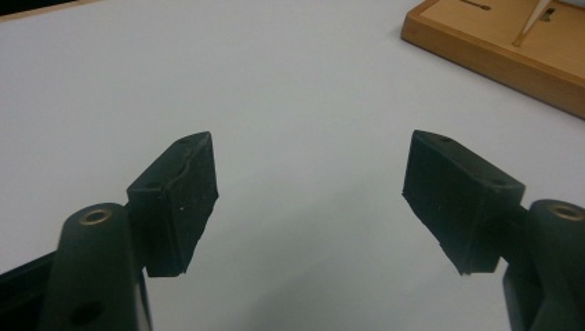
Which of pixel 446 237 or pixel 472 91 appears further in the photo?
pixel 472 91

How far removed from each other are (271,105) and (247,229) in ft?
0.323

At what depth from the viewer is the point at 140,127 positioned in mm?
202

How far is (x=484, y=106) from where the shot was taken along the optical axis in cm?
22.0

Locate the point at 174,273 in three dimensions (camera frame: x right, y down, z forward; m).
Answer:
(-0.032, 0.029, 0.080)

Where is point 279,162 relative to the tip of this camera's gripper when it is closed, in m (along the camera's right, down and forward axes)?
(-0.013, 0.002, 0.077)

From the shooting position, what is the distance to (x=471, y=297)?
13.7 centimetres

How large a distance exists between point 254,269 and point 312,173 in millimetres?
66

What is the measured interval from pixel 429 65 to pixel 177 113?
207 mm

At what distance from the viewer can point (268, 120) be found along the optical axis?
0.207 m

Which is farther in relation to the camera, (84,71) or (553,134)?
(84,71)

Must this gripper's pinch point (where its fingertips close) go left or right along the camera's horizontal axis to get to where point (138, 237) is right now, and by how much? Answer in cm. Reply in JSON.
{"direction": "left", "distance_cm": 4.4}

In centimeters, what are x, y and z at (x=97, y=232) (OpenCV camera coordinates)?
(-4.3, 1.5, 6.6)

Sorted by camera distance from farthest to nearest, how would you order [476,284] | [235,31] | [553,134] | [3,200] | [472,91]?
[235,31] > [472,91] > [553,134] > [3,200] > [476,284]

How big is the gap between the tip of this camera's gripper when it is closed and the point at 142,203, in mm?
56

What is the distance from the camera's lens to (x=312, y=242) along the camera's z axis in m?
0.153

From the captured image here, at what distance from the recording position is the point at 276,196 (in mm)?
169

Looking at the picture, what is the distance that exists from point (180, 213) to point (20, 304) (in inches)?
1.42

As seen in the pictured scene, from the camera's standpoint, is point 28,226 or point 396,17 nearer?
point 28,226

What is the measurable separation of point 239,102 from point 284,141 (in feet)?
0.168

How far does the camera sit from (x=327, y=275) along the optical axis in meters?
0.143

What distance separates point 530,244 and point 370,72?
0.202 m

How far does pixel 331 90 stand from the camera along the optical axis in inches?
9.00

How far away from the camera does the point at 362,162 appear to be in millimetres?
186

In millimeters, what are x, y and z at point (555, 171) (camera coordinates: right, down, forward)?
(162, 4, 183)

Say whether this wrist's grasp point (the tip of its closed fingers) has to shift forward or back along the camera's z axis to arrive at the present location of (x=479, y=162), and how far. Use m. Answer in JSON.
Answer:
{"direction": "back", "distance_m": 0.024}

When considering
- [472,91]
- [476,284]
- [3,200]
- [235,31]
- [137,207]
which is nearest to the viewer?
[137,207]
